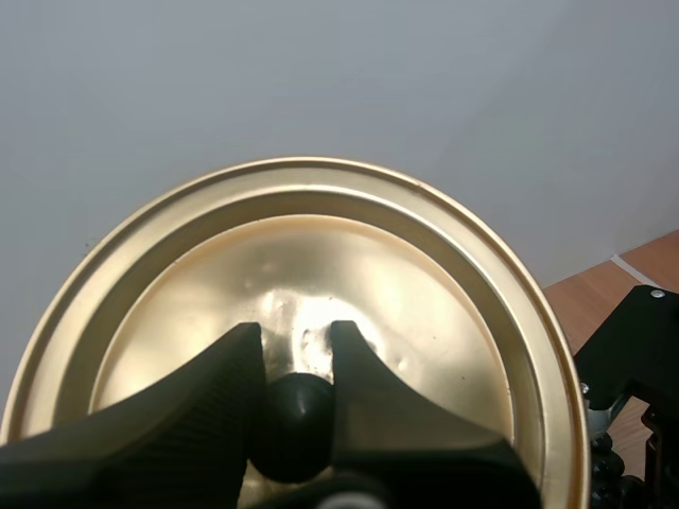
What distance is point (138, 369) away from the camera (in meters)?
0.138

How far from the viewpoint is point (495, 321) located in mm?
141

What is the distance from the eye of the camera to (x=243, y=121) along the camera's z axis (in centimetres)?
28.9

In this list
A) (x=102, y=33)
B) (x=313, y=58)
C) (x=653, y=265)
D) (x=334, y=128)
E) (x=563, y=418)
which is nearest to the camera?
(x=563, y=418)

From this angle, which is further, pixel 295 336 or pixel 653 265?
pixel 653 265

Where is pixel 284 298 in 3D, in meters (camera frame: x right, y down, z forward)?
(-0.022, 0.016, 0.145)

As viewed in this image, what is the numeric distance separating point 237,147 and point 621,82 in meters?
0.361

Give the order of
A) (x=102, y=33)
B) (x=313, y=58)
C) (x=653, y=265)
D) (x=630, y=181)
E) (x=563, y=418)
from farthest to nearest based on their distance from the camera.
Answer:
(x=653, y=265) > (x=630, y=181) > (x=313, y=58) > (x=102, y=33) > (x=563, y=418)

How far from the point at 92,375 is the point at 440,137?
0.309 metres

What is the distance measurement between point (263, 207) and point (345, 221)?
30 mm

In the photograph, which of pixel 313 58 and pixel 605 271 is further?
pixel 605 271

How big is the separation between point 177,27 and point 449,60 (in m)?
0.194

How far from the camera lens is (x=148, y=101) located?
10.26 inches

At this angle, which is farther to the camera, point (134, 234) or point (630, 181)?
point (630, 181)

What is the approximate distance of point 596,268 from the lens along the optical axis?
556 mm

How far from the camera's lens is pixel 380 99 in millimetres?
314

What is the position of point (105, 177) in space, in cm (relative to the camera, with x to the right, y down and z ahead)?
(-16.5, -5.2, 28.1)

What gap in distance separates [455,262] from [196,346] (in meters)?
0.094

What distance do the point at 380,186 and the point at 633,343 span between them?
0.694 feet

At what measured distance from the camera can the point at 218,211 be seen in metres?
0.146

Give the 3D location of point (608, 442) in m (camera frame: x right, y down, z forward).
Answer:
(0.218, 0.158, 0.341)

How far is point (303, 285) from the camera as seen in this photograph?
0.147 metres

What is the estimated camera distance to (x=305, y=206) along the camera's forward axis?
0.151m
